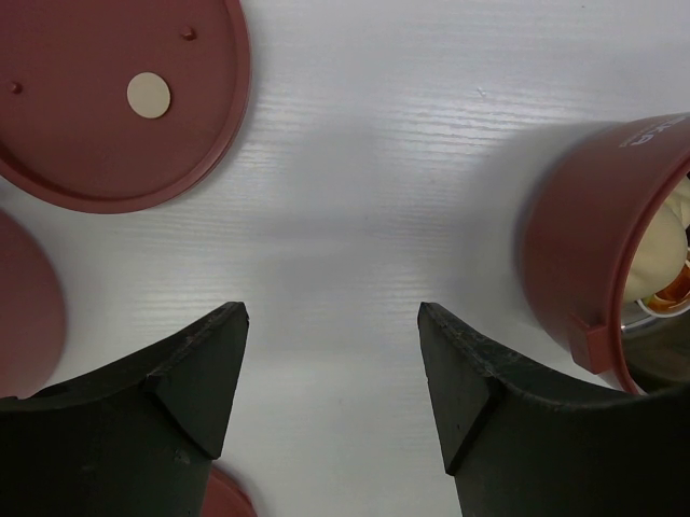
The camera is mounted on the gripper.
[request] Measuring distance in pixels from the image's bottom edge, which of the dark-red round lid seen at (125, 94) or the red lid seen at (32, 306) is closer?
A) the dark-red round lid B) the red lid
[reply] B) the red lid
[request] From the camera's view, which side of the gripper, left or right, is the same side the red lid seen at (32, 306) is on?
A) right B) left
[reply] B) left
[request] Tapping the dark-red round lid seen at (125, 94) on its left edge sends it which way, away from the centre or toward the centre of the image?
A) toward the centre B) away from the centre
[reply] A) toward the centre
